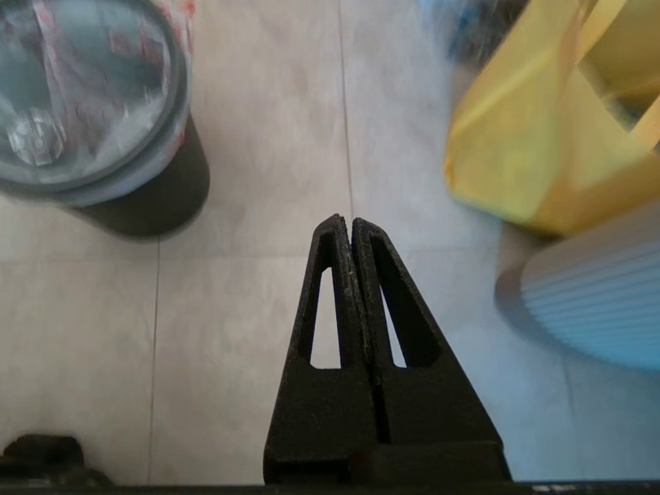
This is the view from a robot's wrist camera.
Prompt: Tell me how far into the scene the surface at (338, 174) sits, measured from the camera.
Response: I'd estimate 28.2 in.

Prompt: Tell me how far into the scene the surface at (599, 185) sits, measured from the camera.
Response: I'd estimate 18.1 in.

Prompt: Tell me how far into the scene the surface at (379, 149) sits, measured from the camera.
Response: I'd estimate 28.6 in.

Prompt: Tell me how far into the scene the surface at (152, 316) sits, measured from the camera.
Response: I'd estimate 25.6 in.

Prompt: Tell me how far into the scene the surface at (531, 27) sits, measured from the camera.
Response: I'd estimate 19.4 in.

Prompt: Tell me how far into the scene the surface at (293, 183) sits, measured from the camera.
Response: I'd estimate 28.0 in.

